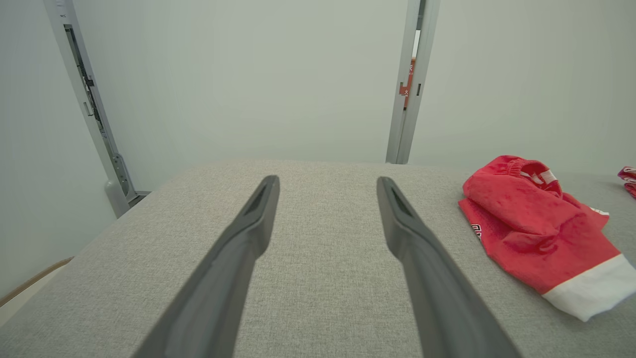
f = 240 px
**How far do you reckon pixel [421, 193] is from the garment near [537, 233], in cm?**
That's roughly 16.2 cm.

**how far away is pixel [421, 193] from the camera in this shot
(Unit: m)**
Its depth is about 0.388 m.

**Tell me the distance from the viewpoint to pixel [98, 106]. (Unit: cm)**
Estimated at 78.2 cm.

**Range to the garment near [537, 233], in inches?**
Depth: 9.4 in.

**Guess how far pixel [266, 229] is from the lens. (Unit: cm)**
Close to 8.7 cm.

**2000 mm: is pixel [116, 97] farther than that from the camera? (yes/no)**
no

